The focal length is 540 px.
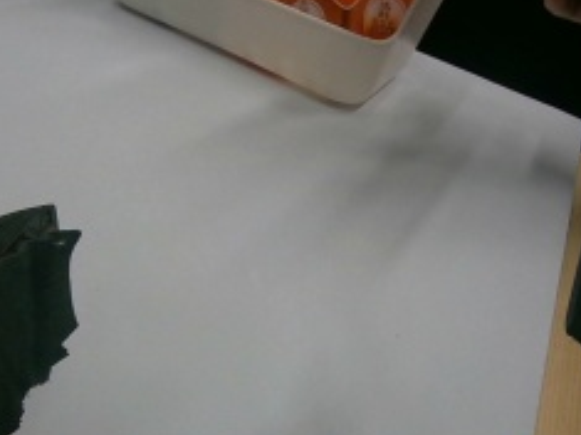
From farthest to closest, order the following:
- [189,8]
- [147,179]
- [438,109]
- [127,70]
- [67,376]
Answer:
1. [438,109]
2. [189,8]
3. [127,70]
4. [147,179]
5. [67,376]

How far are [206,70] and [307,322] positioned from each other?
213 millimetres

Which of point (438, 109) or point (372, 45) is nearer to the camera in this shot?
point (372, 45)

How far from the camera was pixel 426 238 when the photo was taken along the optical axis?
10.96 inches

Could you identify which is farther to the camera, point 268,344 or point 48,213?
point 268,344

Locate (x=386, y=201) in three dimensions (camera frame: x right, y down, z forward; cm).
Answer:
(5.2, -0.9, 29.6)

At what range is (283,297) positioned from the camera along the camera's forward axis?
0.217 m

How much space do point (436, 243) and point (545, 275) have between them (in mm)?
60

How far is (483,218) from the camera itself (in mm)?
311

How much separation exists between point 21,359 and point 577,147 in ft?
1.522

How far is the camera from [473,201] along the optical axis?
32.3 cm

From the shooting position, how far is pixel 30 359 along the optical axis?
0.250 ft

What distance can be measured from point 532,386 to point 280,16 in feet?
0.832

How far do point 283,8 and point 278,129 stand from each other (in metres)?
0.080

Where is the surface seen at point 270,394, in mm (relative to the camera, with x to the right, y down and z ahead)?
(-7, 59, 180)

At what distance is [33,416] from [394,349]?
13.0 centimetres

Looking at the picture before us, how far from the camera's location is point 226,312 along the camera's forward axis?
0.664ft

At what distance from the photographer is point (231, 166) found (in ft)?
0.912

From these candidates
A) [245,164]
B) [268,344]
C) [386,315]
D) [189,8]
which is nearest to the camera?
[268,344]

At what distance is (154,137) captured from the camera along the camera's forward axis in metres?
0.280

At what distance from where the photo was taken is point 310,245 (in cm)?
24.7

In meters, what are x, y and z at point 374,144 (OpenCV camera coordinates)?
(0.053, -0.046, 0.343)

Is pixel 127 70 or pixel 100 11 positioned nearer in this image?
pixel 127 70
